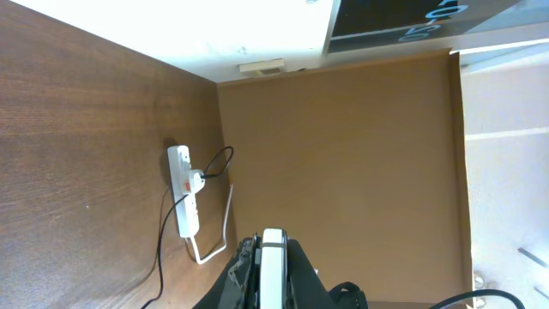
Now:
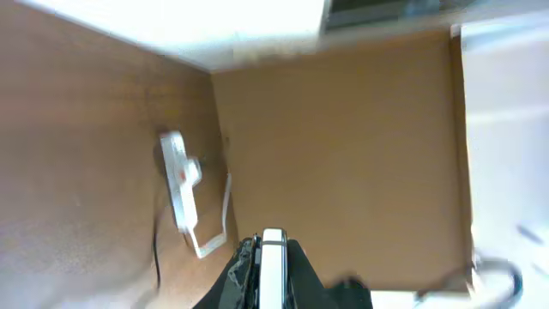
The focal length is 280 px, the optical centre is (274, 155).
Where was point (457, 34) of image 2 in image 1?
[456, 57]
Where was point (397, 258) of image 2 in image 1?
[396, 274]
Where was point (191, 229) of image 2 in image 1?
[193, 237]
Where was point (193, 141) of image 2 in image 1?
[198, 152]
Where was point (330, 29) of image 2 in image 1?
[333, 48]
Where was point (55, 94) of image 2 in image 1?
[73, 104]
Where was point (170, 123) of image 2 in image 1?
[176, 134]
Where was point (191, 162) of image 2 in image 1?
[196, 172]
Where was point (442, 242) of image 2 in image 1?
[441, 259]
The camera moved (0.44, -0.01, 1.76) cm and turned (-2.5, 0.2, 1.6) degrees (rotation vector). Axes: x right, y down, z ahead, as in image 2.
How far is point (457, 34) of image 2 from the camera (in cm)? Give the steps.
In image 1: (456, 57)
Lens distortion: small
With the camera's turn undone = (456, 57) rotated by (2.5, -0.2, -1.6) degrees = (455, 38)
Disparity in y = 38 − 34 = 4 px, too small to triangulate
Depth by eye ≈ 83.3 cm
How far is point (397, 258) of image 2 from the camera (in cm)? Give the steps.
In image 1: (396, 274)
Lens distortion: small
With the camera's turn undone = (396, 274) rotated by (2.5, -0.2, -1.6) degrees = (396, 256)
Disparity in y = 256 − 258 = -2 px, too small to triangulate
Depth by eye ≈ 96.4 cm
